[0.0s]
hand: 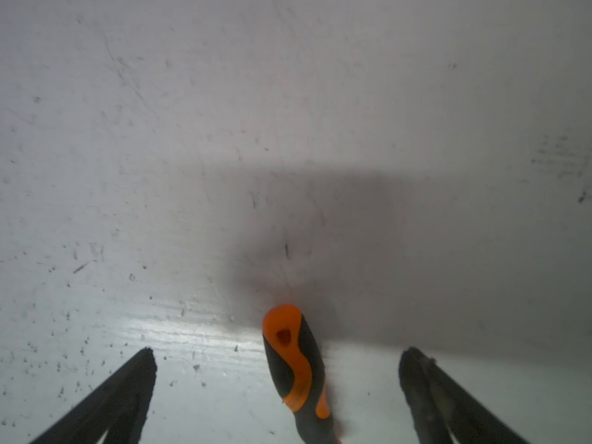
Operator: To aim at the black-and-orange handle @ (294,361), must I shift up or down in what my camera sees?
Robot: Down.
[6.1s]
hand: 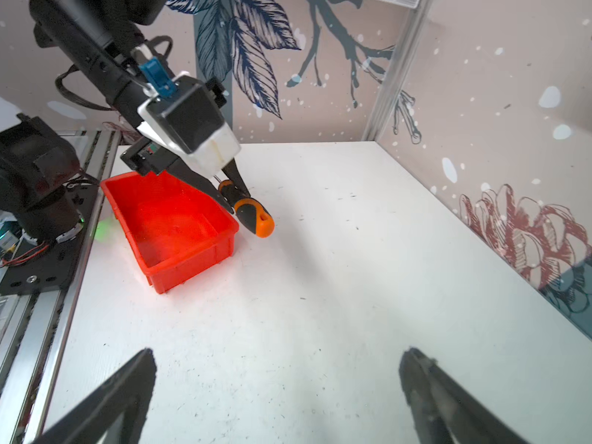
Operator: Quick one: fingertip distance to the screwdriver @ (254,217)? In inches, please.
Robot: ~5.7 in.
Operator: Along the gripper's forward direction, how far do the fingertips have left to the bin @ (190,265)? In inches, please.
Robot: ~8.4 in.
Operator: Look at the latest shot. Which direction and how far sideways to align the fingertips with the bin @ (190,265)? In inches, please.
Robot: 4.6 in to the left.
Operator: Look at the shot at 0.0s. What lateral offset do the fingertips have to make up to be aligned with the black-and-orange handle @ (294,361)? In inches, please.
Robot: 0.3 in to the right.
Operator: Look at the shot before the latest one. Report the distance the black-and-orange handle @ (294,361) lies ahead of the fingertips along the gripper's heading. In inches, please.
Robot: ~0.4 in.
